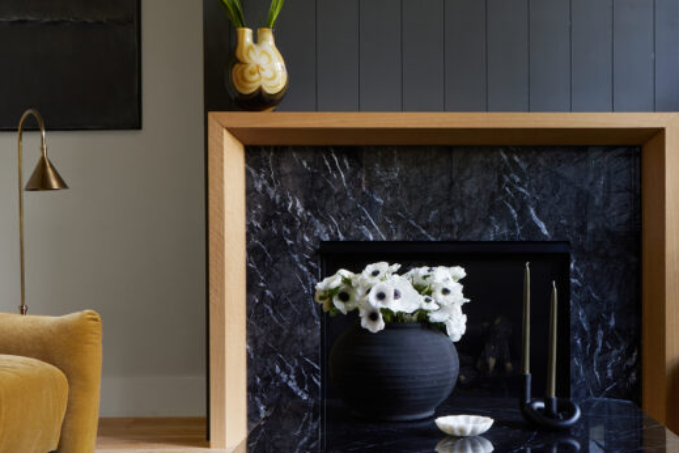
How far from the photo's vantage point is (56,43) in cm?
467

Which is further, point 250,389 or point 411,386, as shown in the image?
point 250,389

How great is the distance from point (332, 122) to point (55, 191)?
1660 millimetres

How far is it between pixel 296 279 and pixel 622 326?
134cm

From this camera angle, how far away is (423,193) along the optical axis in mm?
3916

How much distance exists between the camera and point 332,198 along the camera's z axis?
13.0ft

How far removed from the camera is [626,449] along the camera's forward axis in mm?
2001

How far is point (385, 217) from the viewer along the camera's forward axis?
3.92 meters

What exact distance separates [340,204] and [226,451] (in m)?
1.07

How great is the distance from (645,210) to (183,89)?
7.27 feet

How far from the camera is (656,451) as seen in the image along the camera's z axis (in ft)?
6.52

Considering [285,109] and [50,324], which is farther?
[285,109]

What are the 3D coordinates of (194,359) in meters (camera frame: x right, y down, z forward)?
(-0.69, 0.64, 4.68)

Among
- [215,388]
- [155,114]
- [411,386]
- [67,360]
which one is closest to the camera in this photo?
[411,386]

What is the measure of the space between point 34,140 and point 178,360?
122 cm

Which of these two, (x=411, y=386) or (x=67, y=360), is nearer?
(x=411, y=386)

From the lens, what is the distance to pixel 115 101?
466 centimetres

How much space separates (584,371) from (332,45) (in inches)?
65.2

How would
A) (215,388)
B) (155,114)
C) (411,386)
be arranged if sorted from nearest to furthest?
(411,386)
(215,388)
(155,114)

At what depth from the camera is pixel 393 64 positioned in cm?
385

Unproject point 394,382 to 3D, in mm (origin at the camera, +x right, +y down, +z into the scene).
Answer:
(131, 372, 2279)

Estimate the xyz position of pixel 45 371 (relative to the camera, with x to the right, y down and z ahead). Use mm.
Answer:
(-903, 448, 3074)

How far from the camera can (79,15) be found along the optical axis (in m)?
4.68
